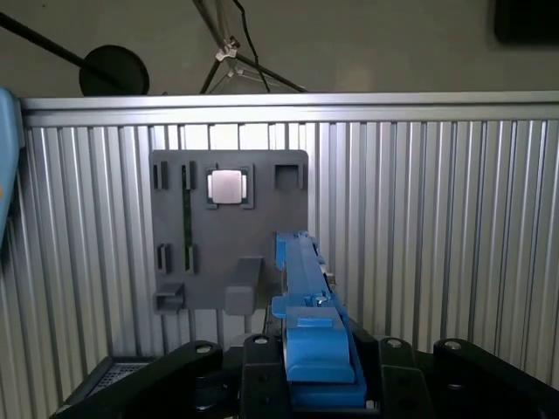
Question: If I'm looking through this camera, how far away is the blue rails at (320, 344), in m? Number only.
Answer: 0.106

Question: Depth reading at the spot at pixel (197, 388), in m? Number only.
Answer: 0.100

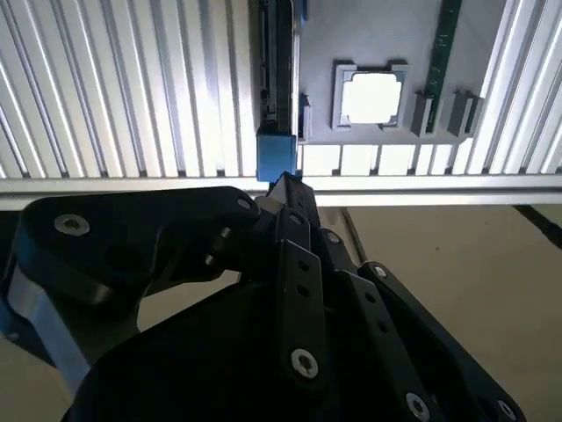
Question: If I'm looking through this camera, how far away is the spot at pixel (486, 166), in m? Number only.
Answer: 0.367

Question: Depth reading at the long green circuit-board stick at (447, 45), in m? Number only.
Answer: 0.279

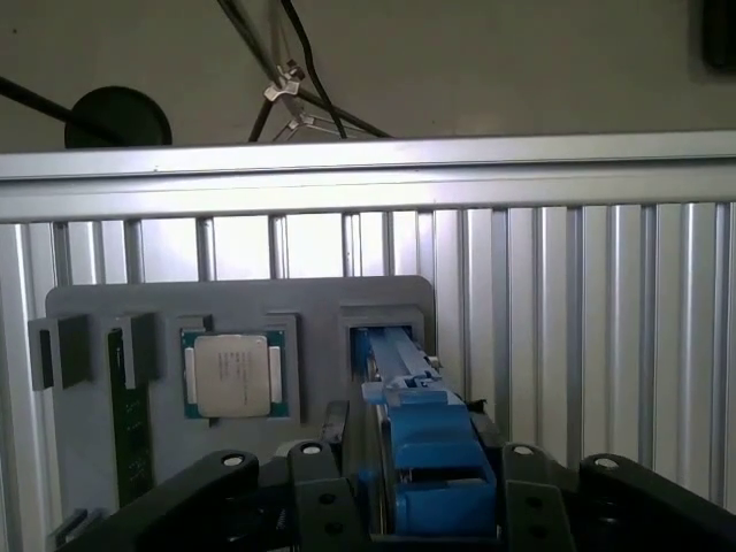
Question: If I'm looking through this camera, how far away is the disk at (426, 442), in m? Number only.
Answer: 0.102

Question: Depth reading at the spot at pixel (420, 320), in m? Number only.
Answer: 0.223

